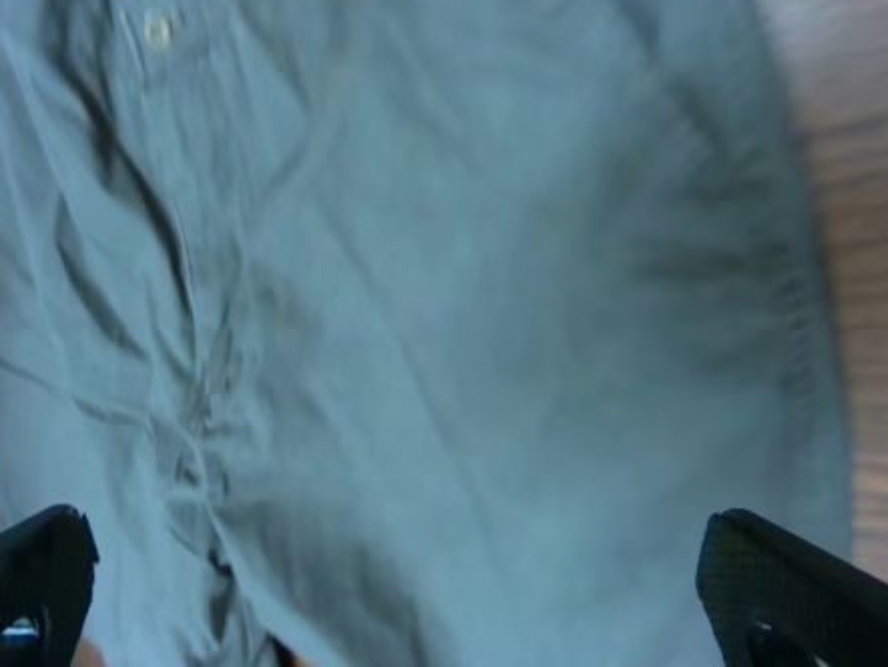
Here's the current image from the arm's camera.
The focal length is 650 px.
[INFO] approach-axis distance from the gripper tips to the wrinkled grey cloth located at 368,197: 0.21 m
[INFO] required lateral move for the wrinkled grey cloth located at 368,197: left
